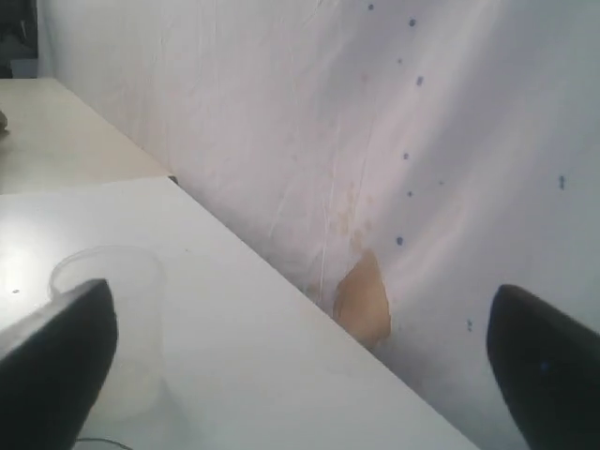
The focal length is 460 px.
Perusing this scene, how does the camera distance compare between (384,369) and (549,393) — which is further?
(384,369)

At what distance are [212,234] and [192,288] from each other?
0.188 m

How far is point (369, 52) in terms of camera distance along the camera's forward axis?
22.01 inches

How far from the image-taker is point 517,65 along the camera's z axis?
41.7 cm

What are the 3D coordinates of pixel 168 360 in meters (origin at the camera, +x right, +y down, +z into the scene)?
(-0.149, 0.178, 0.530)

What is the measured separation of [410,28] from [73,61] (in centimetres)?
141.6

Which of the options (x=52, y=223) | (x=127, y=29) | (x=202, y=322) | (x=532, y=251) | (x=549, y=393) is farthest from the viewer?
(x=127, y=29)

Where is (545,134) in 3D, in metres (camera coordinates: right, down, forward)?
(0.214, -0.061, 0.406)

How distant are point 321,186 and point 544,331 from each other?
1.926ft

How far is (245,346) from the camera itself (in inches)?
22.24

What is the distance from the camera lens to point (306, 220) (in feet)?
2.324

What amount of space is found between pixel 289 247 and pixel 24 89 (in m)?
1.537

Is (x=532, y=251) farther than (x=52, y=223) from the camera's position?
No

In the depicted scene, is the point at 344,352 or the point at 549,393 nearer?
the point at 549,393

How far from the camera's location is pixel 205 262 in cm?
75.0

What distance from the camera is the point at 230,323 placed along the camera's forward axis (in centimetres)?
60.5

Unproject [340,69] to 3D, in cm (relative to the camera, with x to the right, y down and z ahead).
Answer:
(5.4, -17.5, 60.2)

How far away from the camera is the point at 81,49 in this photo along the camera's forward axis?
147.8 cm

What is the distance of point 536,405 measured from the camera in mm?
86

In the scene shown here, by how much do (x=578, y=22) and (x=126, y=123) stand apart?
115.7cm

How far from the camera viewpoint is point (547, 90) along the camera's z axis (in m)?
0.399

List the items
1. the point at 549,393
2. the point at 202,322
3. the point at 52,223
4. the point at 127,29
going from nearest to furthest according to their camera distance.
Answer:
the point at 549,393
the point at 202,322
the point at 52,223
the point at 127,29

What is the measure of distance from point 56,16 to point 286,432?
1.708 meters
